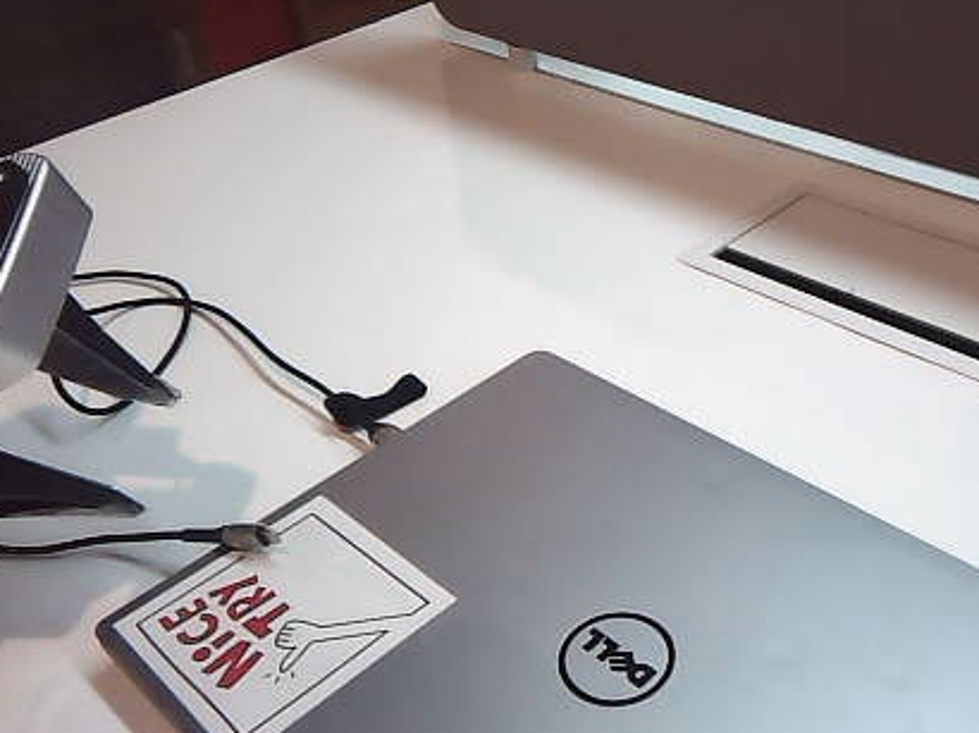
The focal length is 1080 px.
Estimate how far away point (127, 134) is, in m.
0.827
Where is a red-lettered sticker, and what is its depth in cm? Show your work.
Position in the image: (282, 617)
Edges: (171, 694), (378, 539)
Size in pixels = √((378 - 171)² + (694 - 539)²) = 259 px
Actual size ≈ 9.0 cm
Depth = focal length · actual size / size in pixels = 1080 · 9.0 / 259 = 37.5 cm
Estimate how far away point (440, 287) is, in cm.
61.5
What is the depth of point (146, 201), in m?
0.731
